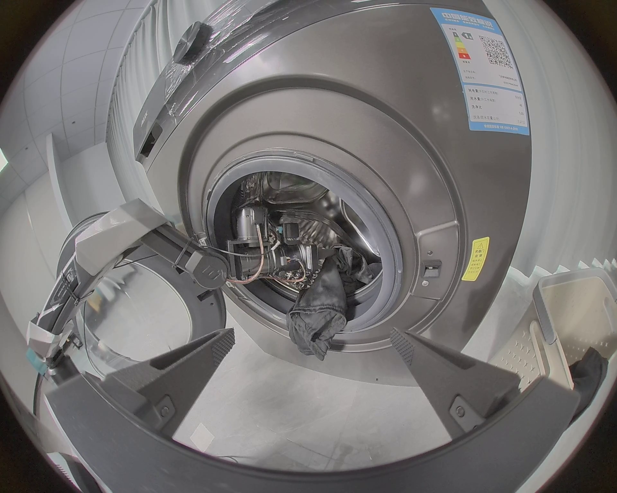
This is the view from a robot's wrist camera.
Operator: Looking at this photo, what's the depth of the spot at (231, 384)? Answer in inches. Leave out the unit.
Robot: 18.9
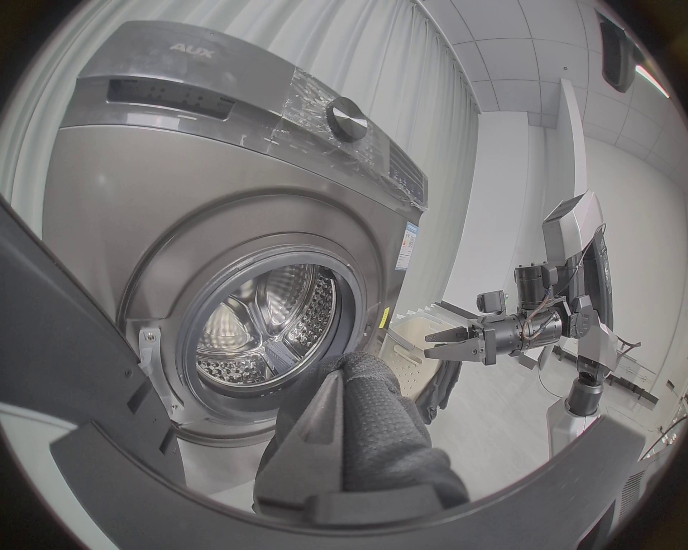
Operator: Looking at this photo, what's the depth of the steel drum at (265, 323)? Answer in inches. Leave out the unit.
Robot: 21.4
